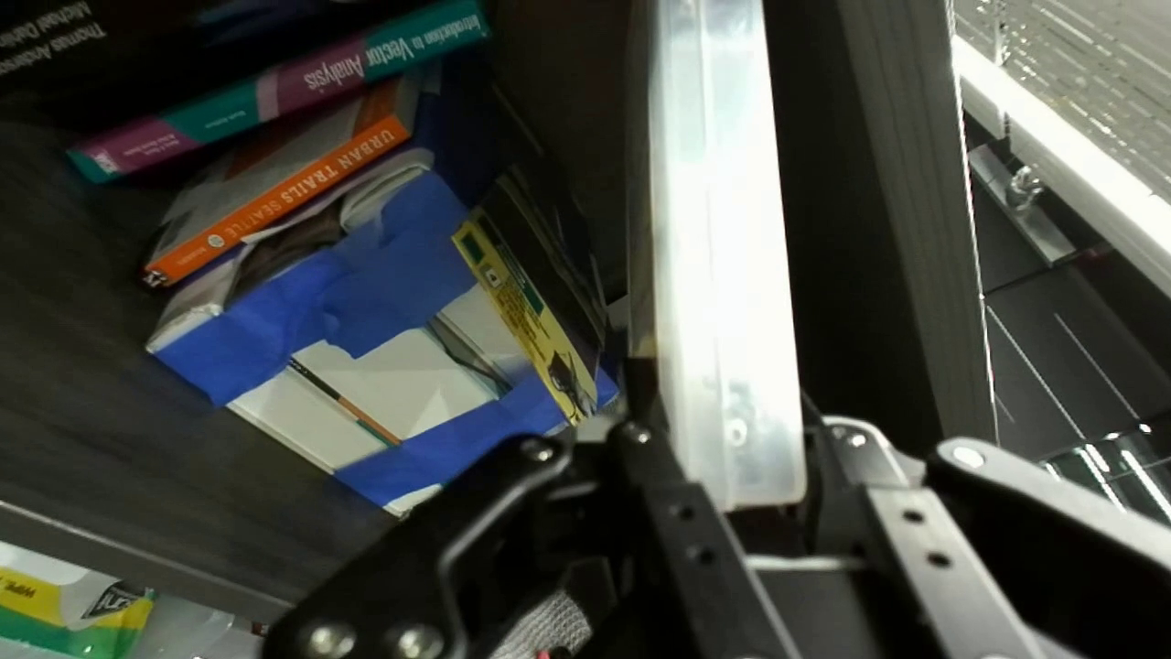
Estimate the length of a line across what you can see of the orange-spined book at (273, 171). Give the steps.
Actual size ≈ 17.3 cm
Opposite edges: (156, 244), (419, 82)
Apparent size = √((419 - 156)² + (244 - 82)²) = 309 px
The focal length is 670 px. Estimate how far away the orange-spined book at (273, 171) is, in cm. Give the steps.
Distance from the camera = focal length × actual size / apparent size = 670 × 17.3 / 309 = 37.5 cm
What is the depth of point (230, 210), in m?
0.346
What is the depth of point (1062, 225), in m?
5.261
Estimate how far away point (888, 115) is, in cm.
19.6
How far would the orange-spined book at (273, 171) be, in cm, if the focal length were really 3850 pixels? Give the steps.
Distance from the camera = focal length × actual size / apparent size = 3850 × 17.3 / 309 = 215.6 cm
